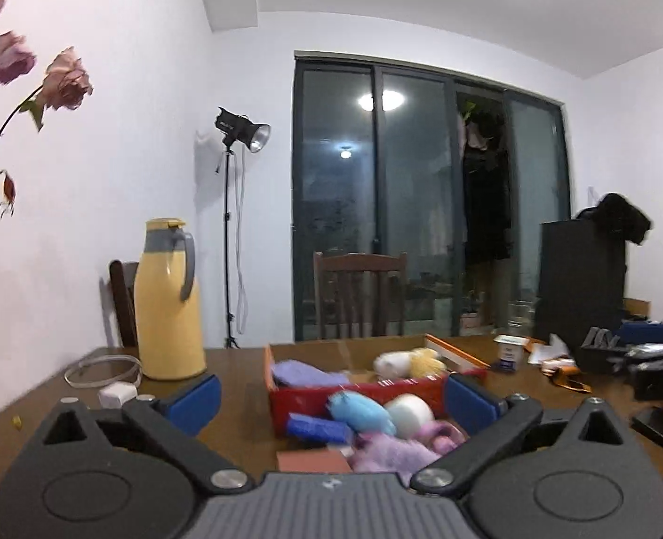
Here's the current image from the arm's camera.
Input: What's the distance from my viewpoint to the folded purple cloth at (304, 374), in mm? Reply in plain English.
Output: From the viewpoint of this photo, the folded purple cloth at (304, 374) is 582 millimetres away.
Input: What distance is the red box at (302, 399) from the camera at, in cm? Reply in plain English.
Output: The depth of the red box at (302, 399) is 43.0 centimetres.
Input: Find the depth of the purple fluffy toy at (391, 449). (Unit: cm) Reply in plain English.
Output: From where the picture was taken, the purple fluffy toy at (391, 449) is about 27.0 centimetres away.
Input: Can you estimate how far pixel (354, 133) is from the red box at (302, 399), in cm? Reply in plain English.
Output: A string stretched from the red box at (302, 399) to pixel (354, 133) would measure 219.8 centimetres.
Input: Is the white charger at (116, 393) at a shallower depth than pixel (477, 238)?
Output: yes
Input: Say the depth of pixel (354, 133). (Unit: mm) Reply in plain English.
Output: The distance from the camera to pixel (354, 133) is 2316 millimetres.
